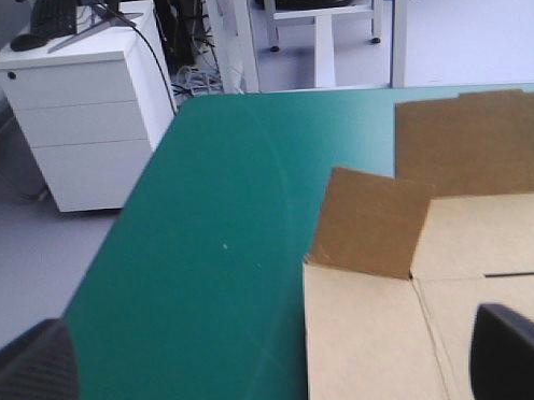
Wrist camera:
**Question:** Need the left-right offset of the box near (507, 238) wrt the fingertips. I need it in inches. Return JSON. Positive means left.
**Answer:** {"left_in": -8.7}

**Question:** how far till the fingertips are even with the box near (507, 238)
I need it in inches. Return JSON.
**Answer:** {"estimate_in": 13.5}

